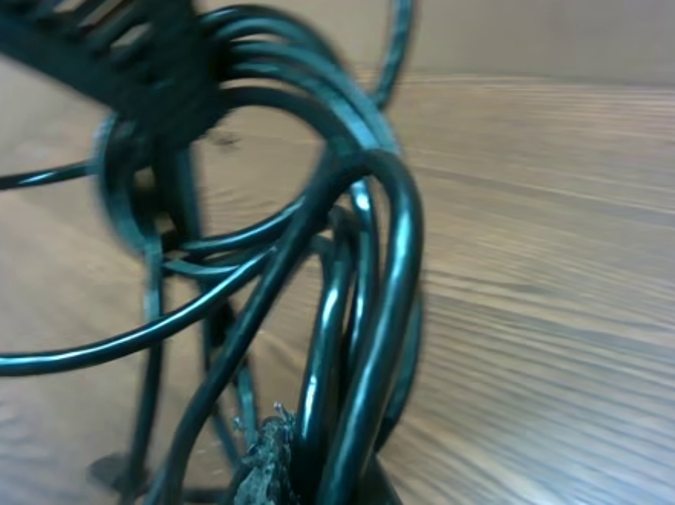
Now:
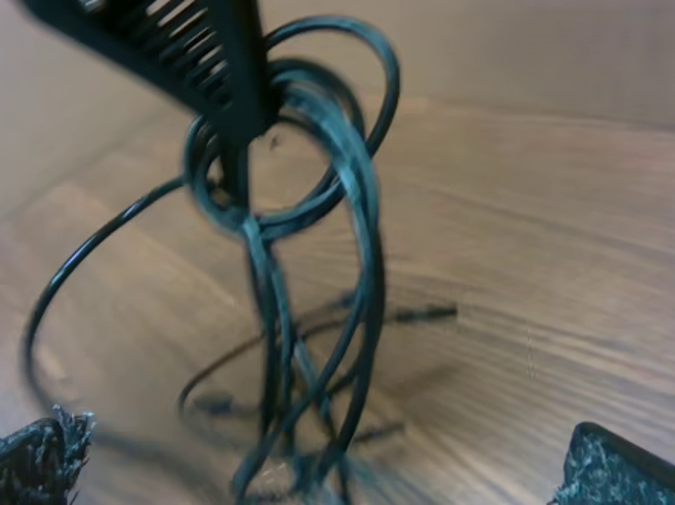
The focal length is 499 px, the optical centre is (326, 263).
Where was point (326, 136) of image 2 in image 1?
moved
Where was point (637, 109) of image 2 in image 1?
[546, 62]
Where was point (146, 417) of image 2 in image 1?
[73, 410]
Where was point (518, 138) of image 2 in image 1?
[436, 98]
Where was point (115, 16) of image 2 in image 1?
moved
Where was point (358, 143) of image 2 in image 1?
moved
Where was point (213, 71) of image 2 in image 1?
moved
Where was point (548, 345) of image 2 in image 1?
[472, 295]
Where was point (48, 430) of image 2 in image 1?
on the gripper
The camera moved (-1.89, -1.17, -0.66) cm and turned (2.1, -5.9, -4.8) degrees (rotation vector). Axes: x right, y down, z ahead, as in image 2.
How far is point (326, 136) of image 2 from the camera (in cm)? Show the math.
In image 1: it moved, so can't triangulate
Estimated depth ~ 16.4 cm
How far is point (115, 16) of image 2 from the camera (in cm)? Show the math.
In image 1: it moved, so can't triangulate
Estimated depth ~ 15.0 cm
